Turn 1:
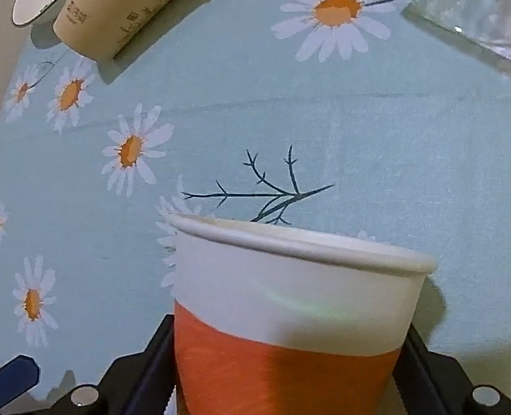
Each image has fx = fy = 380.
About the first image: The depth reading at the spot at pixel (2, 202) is 11in.
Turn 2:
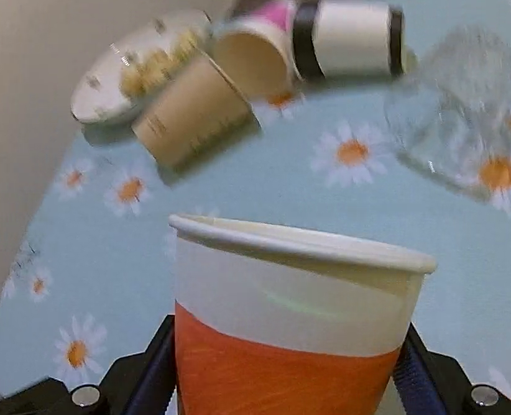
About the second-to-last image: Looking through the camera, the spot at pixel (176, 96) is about 8in away.
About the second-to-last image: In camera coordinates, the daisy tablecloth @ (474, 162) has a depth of 5in.
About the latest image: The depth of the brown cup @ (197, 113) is 12in.
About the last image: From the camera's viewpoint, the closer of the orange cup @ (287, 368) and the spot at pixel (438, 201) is the orange cup @ (287, 368).
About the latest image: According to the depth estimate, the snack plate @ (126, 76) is 16in from the camera.
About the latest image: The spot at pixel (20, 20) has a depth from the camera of 23in.
